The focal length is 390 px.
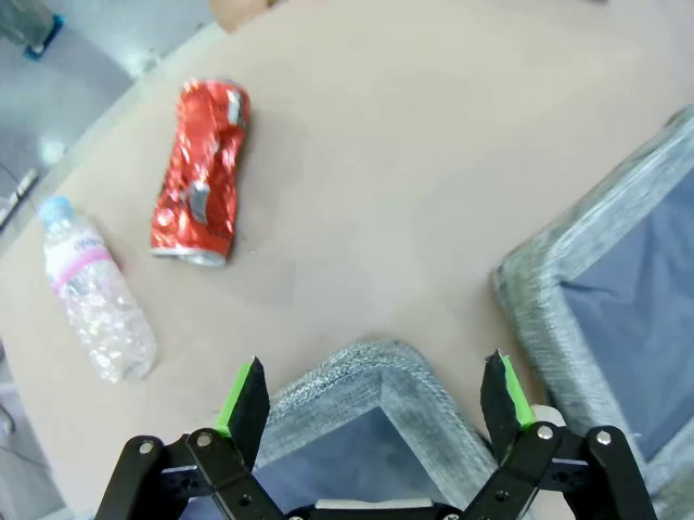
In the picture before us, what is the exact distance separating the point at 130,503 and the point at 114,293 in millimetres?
228

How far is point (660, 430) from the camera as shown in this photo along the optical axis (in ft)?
0.665

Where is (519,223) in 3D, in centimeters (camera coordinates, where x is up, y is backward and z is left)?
(2.9, -24.4, -11.3)

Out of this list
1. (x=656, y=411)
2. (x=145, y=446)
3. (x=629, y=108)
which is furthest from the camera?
(x=629, y=108)

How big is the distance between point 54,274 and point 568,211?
1.239 feet

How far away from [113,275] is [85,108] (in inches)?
65.61

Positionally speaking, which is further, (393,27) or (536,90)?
(393,27)

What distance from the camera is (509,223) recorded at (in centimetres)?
24.5

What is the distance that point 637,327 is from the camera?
0.708 ft

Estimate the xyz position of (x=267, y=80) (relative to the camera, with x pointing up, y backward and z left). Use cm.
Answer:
(14.9, -28.6, 6.6)

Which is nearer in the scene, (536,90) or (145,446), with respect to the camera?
(145,446)

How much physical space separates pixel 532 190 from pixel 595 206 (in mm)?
90

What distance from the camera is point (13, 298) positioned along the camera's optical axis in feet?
1.019

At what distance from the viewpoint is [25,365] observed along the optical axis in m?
0.299

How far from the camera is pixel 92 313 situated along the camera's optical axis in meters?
0.240

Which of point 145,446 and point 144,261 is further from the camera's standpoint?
point 144,261

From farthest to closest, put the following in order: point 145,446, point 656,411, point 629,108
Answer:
point 629,108
point 656,411
point 145,446

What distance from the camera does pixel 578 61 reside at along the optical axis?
0.816 ft

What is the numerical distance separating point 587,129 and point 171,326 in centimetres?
34.6

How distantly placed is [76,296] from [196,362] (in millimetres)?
106

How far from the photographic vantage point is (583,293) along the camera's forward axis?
0.224m

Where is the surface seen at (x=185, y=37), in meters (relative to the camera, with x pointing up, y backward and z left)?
(0.947, -1.329, 0.674)

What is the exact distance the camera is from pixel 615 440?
84 millimetres
